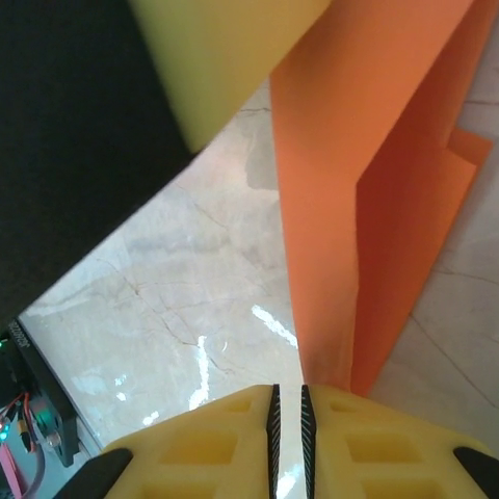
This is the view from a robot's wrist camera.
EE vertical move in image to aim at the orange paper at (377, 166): up
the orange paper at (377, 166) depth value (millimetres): 72
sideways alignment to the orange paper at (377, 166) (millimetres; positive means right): +15
